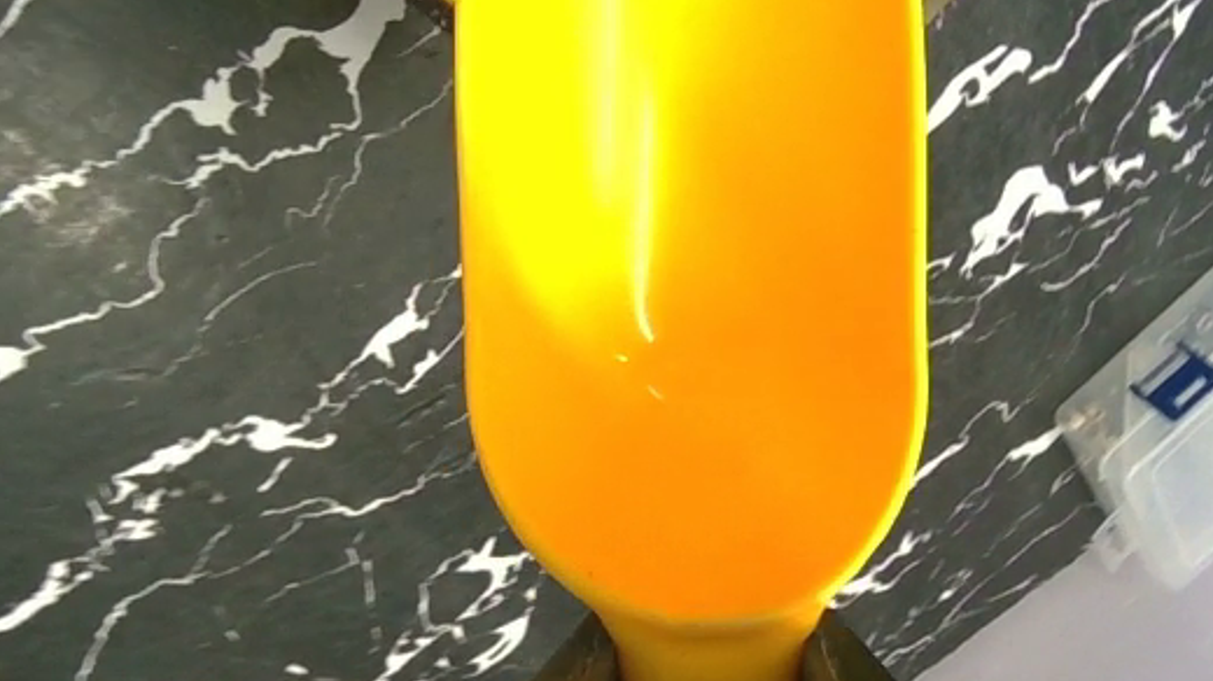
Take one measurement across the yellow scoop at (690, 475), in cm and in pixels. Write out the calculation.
Actual span ≈ 5.4 cm
Opposite edges: (488, 480), (907, 471)
Span in the image = √((907 - 488)² + (480 - 471)²) = 419 px
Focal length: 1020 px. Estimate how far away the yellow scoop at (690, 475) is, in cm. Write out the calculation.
Distance = focal length × actual span / span in the image = 1020 × 5.4 / 419 = 13.1 cm
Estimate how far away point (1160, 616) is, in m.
0.52
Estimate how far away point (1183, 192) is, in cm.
36.5
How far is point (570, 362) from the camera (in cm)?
13.8
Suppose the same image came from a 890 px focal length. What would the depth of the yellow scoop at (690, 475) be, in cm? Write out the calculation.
Distance = focal length × actual span / span in the image = 890 × 5.4 / 419 = 11.5 cm
